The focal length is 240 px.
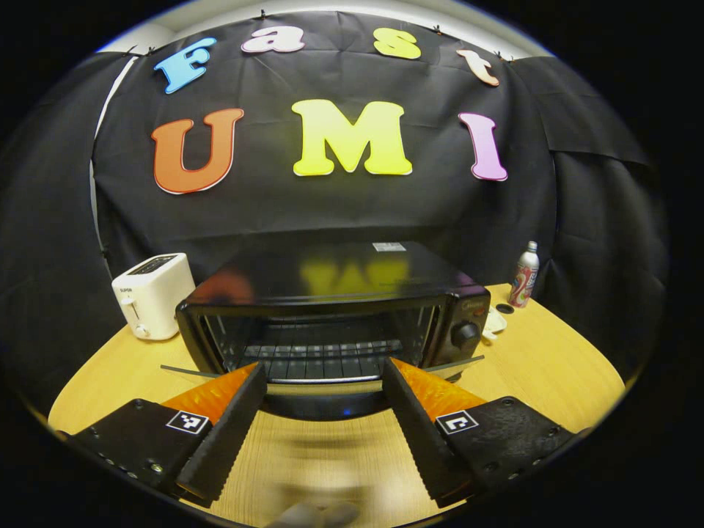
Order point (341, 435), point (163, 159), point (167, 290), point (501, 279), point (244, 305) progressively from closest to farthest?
point (244, 305) < point (341, 435) < point (167, 290) < point (163, 159) < point (501, 279)

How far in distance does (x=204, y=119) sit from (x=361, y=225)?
58.1cm

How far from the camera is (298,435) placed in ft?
0.661

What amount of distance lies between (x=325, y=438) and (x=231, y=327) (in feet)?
0.640

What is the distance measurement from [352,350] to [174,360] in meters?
0.313

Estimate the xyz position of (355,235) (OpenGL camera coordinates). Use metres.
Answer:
(0.009, 0.084, -0.608)

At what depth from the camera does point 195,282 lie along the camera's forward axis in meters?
0.555

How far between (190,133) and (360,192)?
0.535 meters

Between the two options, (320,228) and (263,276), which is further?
(320,228)

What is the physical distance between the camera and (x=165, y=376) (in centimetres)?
24.6

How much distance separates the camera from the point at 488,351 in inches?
13.28

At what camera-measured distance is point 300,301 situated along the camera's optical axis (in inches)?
7.41

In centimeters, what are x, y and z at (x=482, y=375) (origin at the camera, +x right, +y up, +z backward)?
(20.9, -19.3, -28.7)

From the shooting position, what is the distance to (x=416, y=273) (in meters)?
0.249

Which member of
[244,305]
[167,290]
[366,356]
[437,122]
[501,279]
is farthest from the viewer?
[501,279]

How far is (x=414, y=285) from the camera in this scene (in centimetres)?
21.7

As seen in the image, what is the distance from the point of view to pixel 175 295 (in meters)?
0.380

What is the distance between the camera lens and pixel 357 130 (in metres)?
0.542

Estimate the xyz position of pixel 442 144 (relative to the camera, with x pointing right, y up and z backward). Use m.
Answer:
(0.281, 0.409, -0.585)

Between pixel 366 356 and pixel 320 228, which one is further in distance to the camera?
pixel 320 228

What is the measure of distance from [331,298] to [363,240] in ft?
1.423

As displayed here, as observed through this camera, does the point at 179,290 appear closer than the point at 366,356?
No

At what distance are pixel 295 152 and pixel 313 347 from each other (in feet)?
1.702
